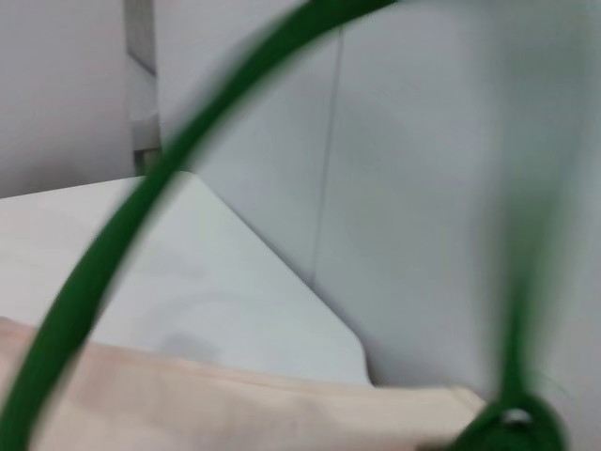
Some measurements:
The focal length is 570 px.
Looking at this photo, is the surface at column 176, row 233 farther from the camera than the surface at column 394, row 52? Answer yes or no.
Yes
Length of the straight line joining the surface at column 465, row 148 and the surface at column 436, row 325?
About 14 cm
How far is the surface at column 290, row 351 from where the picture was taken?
About 51 cm
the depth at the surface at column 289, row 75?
About 54 cm
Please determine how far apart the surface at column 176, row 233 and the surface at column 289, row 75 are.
About 24 cm
